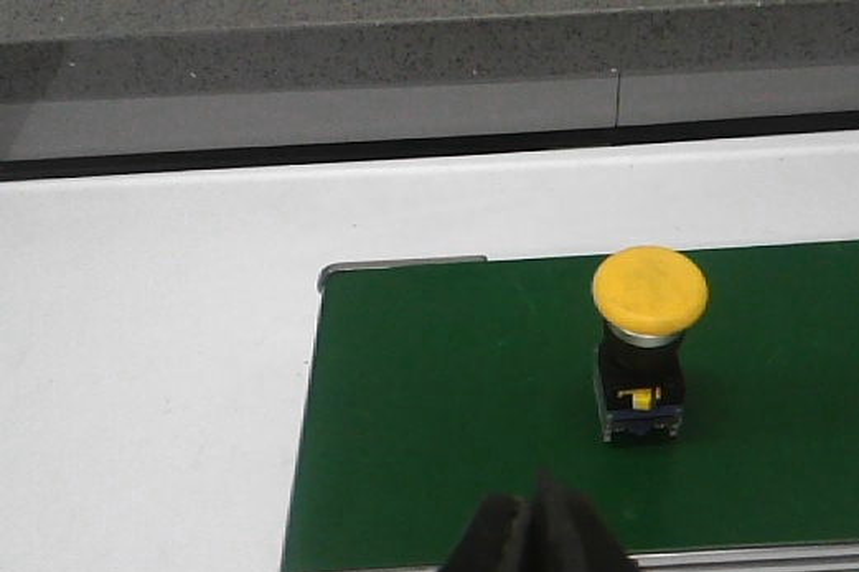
For a two-finger grasp, how wide is the yellow button?
A. 3.7 cm
B. 2.1 cm
C. 6.5 cm
-> A.
